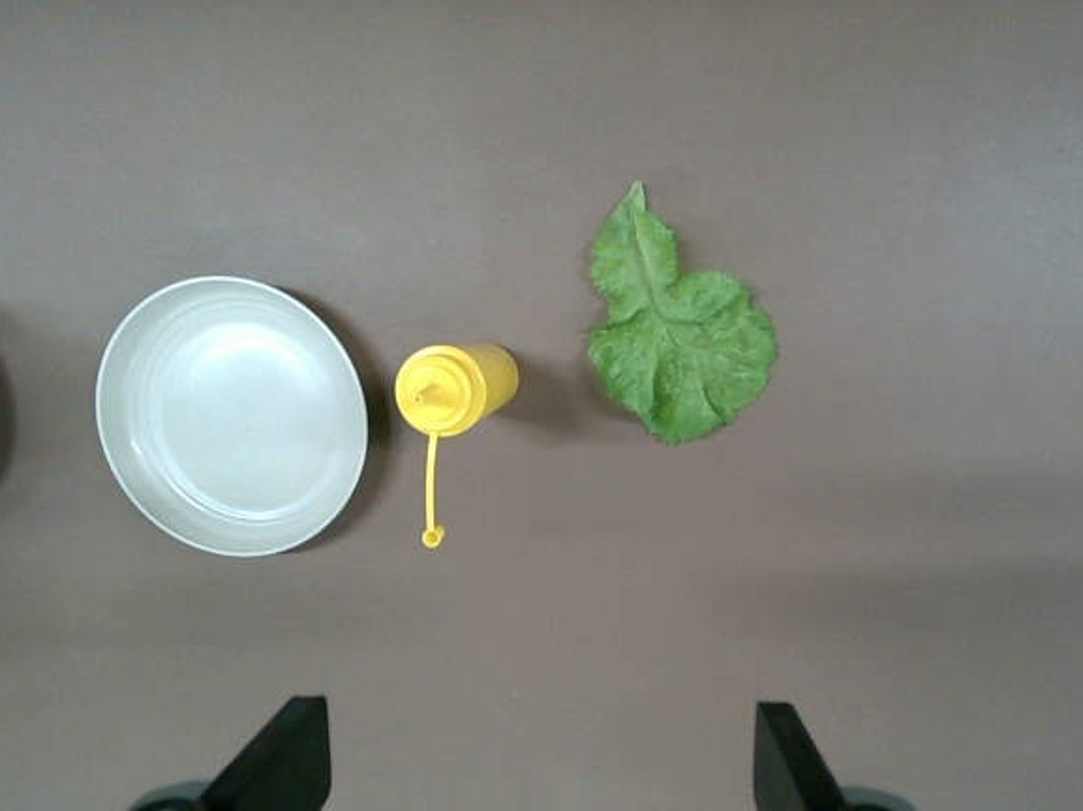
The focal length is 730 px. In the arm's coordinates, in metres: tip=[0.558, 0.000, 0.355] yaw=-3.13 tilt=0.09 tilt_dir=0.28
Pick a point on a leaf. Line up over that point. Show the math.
Leaf: at (686, 351)
Spot straight below the gripper: (618, 467)
Error right in the picture ≈ 0.047 m
Error up in the picture ≈ 0.080 m
Picture right, in the arm's axes = (cos(yaw), sin(yaw)) = (cos(-3.13), sin(-3.13)) = (-1.000, -0.012)
Picture up, in the arm's axes = (-sin(yaw), cos(yaw)) = (0.012, -1.000)
Move = error right * picture right + error up * picture up = 0.047 * (-1.000, -0.012) + 0.080 * (0.012, -1.000) = (-0.046, -0.081) m
New position = tip + move = (0.558, 0.000) + (-0.046, -0.081) = (0.512, -0.081) m
Distance to move = sqrt((-0.046)^2 + (-0.081)^2) = 0.093 m
Lined up to begin with (within 0.02 m)? 0.093 >= 0.02, so no
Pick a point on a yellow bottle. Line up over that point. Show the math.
Yellow bottle: at (451, 385)
Spot straight below the gripper: (618, 467)
Error right in the picture ≈ -0.075 m
Error up in the picture ≈ 0.066 m
Picture right, in the arm's axes = (cos(yaw), sin(yaw)) = (cos(-3.13), sin(-3.13)) = (-1.000, -0.012)
Picture up, in the arm's axes = (-sin(yaw), cos(yaw)) = (0.012, -1.000)
Move = error right * picture right + error up * picture up = -0.075 * (-1.000, -0.012) + 0.066 * (0.012, -1.000) = (0.076, -0.065) m
New position = tip + move = (0.558, 0.000) + (0.076, -0.065) = (0.634, -0.065) m
Distance to move = sqrt(0.076^2 + (-0.065)^2) = 0.100 m
Lined up to begin with (within 0.02 m)? 0.100 >= 0.02, so no
